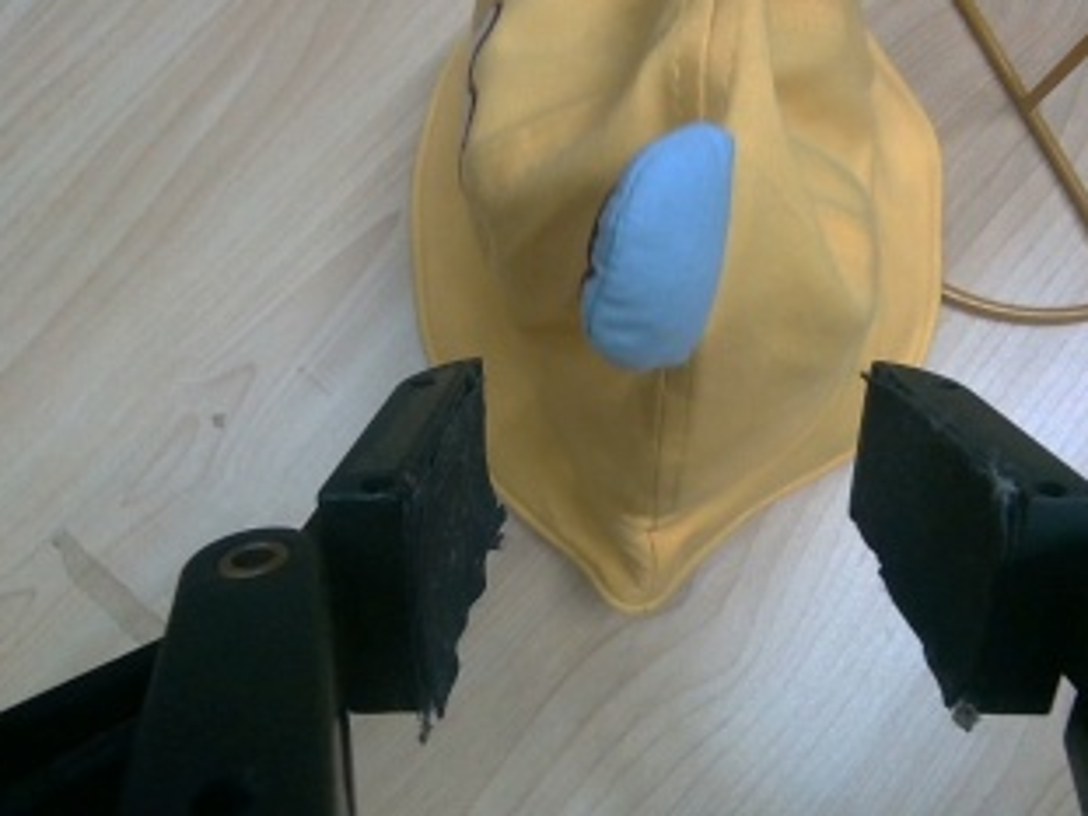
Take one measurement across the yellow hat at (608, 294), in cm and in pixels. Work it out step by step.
Real size ≈ 17.5 cm
Opposite edges: (418, 294), (939, 294)
Size in the image = 939 - 418 = 521 px
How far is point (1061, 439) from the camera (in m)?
0.25
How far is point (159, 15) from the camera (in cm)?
28.2
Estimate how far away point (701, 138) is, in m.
0.12
